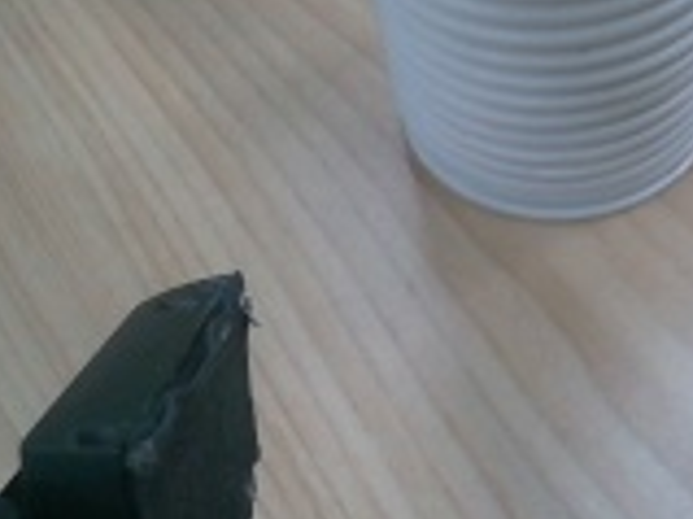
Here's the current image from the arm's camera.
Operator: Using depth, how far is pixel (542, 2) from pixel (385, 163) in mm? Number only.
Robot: 76
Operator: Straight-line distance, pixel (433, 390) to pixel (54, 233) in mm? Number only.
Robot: 98
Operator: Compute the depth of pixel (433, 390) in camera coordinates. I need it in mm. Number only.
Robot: 185
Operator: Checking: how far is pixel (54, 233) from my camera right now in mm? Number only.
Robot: 225
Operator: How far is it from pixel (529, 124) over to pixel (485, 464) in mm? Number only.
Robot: 63
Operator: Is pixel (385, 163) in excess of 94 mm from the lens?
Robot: yes
